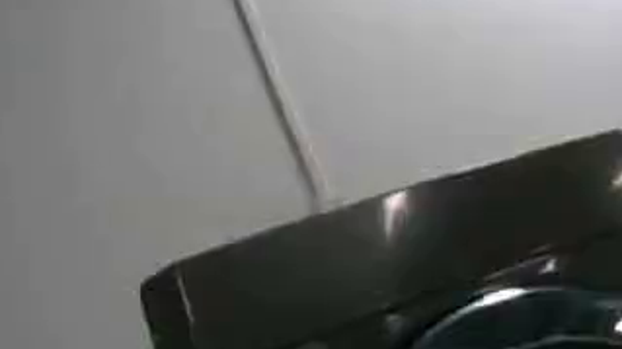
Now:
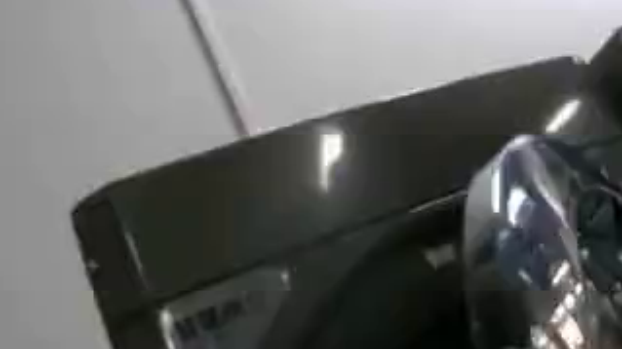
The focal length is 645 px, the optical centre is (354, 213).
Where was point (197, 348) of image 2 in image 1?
out of view
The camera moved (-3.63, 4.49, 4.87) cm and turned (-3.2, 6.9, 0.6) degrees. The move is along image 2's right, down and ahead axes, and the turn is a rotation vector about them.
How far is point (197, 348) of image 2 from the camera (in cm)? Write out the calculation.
Match in image 1: out of view, so can't triangulate
Estimated depth ~ 57.4 cm
